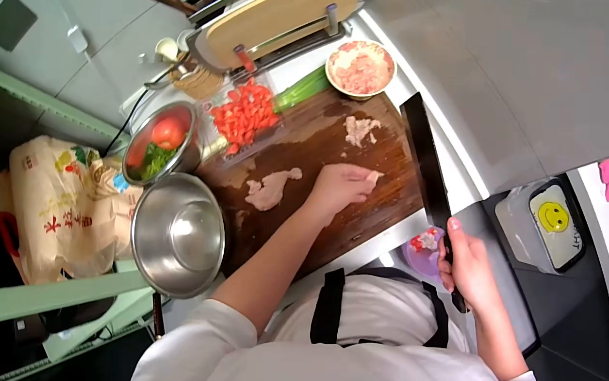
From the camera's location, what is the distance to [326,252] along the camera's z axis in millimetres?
513

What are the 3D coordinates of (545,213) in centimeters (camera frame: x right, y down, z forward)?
(68.4, 4.6, 65.1)

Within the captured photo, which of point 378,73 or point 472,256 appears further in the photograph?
point 378,73

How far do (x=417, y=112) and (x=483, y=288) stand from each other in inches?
9.36

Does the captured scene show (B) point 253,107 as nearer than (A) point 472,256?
No

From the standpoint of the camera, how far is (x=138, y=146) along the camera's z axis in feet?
1.82

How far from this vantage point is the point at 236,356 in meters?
0.23

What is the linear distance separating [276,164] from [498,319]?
440 millimetres

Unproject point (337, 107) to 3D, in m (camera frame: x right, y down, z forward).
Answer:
(0.059, -0.159, 0.554)

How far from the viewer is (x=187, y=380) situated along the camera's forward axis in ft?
0.67

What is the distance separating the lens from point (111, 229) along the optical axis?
1.668ft

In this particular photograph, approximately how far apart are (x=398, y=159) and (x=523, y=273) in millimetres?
983

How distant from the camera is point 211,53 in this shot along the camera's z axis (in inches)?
17.74

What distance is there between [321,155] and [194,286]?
0.32 metres

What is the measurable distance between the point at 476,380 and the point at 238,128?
0.54 meters

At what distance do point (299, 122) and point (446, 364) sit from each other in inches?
18.20

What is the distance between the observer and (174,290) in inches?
18.47

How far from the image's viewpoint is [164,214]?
1.662ft

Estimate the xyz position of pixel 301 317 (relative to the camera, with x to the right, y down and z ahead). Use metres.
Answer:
(-0.008, 0.171, 0.380)

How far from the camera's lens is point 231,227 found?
0.54m
